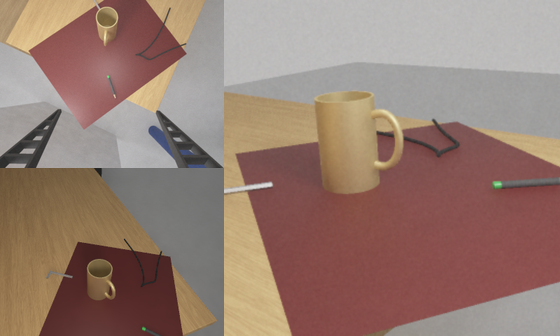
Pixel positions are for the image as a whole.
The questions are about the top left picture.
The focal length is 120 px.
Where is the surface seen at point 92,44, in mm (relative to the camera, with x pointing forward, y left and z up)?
(507, 79, 160)

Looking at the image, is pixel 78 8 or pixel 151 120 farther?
pixel 151 120

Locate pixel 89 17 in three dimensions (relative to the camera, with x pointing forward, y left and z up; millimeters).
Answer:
(515, 93, 276)

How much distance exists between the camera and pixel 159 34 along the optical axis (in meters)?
0.512

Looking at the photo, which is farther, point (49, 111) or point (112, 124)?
point (112, 124)

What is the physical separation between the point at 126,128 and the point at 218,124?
83.5 cm

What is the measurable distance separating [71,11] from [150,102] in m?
0.491

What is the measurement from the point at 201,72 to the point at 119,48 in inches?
40.15

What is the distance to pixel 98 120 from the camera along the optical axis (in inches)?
42.96

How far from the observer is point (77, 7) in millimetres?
517

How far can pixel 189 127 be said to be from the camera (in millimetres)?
1107

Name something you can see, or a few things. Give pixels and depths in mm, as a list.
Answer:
- pen [111, 86]: 489 mm
- hex key [96, 4]: 512 mm
- mug [107, 20]: 478 mm

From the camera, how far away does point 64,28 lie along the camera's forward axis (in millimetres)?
509

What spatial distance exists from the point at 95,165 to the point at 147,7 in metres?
0.710

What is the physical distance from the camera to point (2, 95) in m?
1.084

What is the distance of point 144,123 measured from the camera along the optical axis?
1099mm

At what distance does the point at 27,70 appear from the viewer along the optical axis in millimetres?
1105

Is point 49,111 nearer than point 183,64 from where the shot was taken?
Yes
